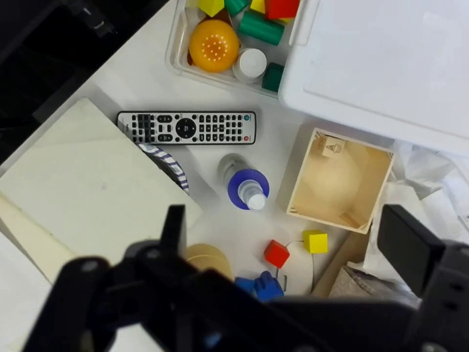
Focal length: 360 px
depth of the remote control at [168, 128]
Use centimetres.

It's 53.3 centimetres away.

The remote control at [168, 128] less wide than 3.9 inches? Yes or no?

yes

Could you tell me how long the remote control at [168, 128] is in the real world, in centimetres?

I make the remote control at [168, 128] about 20.4 centimetres.

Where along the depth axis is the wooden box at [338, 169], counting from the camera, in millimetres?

That's 592 millimetres.

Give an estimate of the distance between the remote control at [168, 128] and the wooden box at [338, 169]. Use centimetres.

Estimated: 28.5 centimetres.

